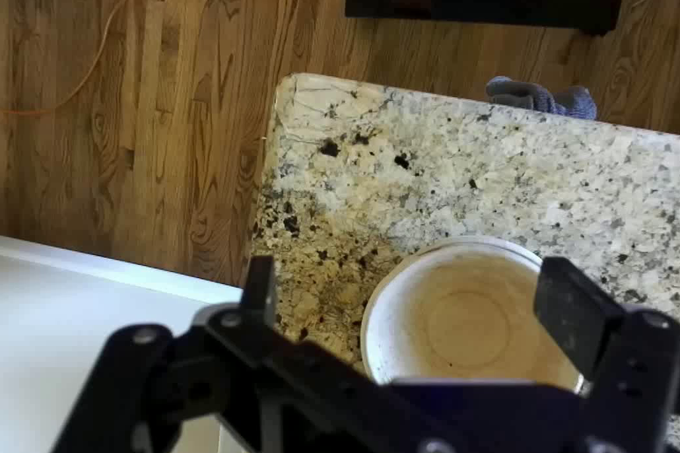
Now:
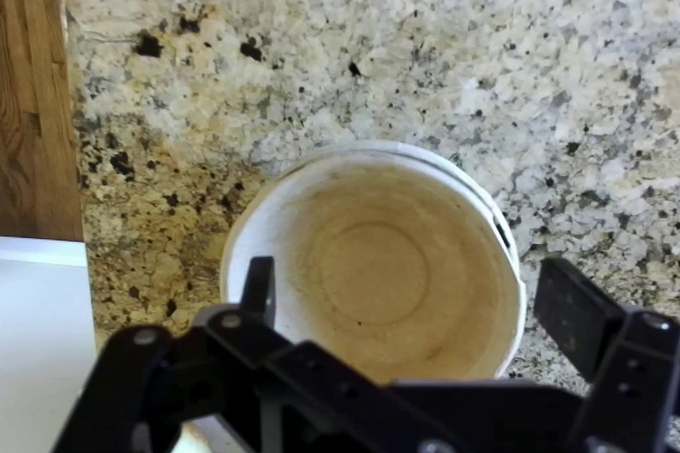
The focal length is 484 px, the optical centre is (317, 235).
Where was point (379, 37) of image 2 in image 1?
[493, 165]
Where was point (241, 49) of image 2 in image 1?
[395, 160]
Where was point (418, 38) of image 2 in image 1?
[521, 170]
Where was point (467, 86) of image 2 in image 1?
[551, 206]
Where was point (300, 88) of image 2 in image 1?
[432, 191]
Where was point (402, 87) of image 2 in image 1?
[505, 200]
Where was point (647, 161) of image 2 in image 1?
[676, 274]
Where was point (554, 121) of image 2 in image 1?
[610, 237]
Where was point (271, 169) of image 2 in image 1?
[400, 243]
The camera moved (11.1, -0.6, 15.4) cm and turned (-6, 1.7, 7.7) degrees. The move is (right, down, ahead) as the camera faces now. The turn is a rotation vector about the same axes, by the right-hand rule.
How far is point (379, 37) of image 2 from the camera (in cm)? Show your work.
Same point in image 1: (493, 165)
Lens distortion: small
Corrected for the turn = (493, 165) rotated by (6, -1.7, -7.7) degrees = (466, 91)
Shift in x = 466 − 379 = 87 px
Pixels from centre = 466 − 317 = 149 px
Depth = (focal length × move right − pixels from centre × move ahead) / shift = (484 × 11.1 − 149 × 15.4) / 87 = (5372.4 − 2294.6) / 87 = 3077.8 / 87 = 35.4 cm
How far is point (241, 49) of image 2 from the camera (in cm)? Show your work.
Same point in image 1: (395, 160)
Lens distortion: small
Corrected for the turn = (395, 160) rotated by (6, -1.7, -7.7) degrees = (368, 99)
Shift in x = 368 − 241 = 127 px
Pixels from centre = 368 − 317 = 51 px
Depth = (focal length × move right − pixels from centre × move ahead) / shift = (484 × 11.1 − 51 × 15.4) / 127 = (5372.4 − 785.4) / 127 = 4587 / 127 = 36.1 cm
